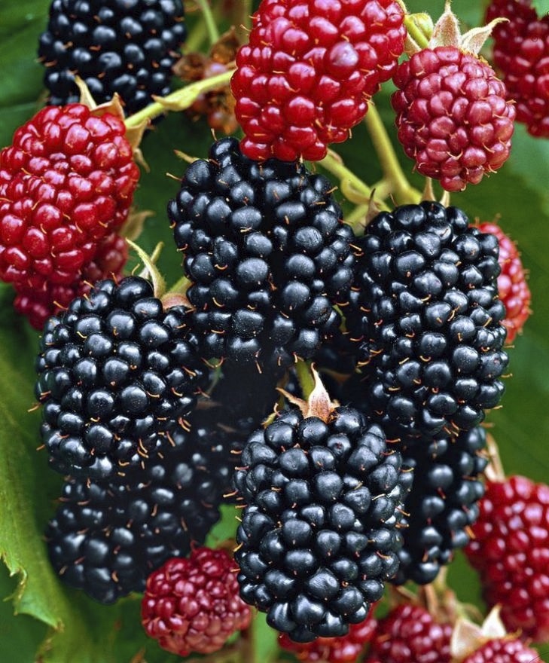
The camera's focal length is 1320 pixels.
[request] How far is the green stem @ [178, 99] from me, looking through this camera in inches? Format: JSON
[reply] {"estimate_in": 7.5}
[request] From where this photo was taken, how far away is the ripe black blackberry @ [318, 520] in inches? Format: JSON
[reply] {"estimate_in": 6.4}
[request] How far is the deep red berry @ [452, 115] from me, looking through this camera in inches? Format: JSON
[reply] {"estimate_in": 6.7}
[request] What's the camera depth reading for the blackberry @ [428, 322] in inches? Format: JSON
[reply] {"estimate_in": 6.7}
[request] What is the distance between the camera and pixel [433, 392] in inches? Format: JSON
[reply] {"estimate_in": 6.7}
